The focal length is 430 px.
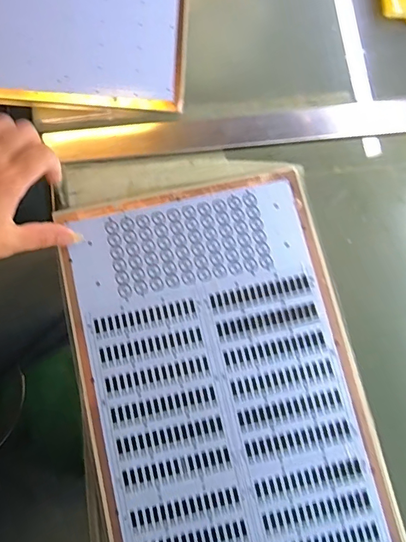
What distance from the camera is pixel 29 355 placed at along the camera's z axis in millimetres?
524

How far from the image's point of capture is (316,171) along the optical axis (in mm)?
410

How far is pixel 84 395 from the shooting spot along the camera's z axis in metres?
0.354

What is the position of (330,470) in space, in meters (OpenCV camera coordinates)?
(0.096, 0.155, 0.380)

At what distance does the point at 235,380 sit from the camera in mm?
374

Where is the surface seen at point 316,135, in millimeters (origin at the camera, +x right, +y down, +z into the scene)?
(99, -126, 410)

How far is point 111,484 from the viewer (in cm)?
35.0

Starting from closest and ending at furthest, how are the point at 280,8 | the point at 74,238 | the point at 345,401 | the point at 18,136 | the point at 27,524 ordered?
the point at 18,136, the point at 74,238, the point at 345,401, the point at 280,8, the point at 27,524

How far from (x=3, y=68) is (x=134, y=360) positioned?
0.284 metres

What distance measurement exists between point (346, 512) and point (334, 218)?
0.235 m

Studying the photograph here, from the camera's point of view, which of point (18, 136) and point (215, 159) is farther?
point (215, 159)

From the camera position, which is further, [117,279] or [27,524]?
[27,524]

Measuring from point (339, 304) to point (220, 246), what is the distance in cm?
11.1

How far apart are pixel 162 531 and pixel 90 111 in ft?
1.160

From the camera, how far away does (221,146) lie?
393mm

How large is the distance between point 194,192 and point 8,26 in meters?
0.231

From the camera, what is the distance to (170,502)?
35.5 cm

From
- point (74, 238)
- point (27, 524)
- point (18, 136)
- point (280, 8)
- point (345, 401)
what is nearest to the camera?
point (18, 136)

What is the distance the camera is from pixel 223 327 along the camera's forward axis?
1.233 feet

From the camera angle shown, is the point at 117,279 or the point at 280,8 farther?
the point at 280,8

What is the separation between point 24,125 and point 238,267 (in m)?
0.215

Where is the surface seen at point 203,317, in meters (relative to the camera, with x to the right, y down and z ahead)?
(-0.003, 0.037, 0.374)

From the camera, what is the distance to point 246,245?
1.272ft
